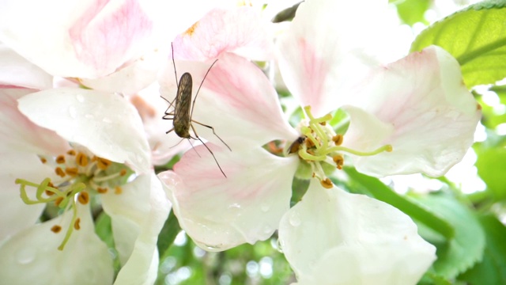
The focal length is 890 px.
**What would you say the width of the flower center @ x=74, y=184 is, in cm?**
roughly 1.0 cm

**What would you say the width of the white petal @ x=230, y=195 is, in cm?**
roughly 1.4 cm

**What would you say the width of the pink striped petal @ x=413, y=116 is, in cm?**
roughly 1.4 cm

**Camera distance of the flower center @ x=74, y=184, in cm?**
roughly 12.0 cm

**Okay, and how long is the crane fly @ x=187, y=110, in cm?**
roughly 1.7 cm

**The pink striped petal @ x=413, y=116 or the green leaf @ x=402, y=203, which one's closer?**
the pink striped petal

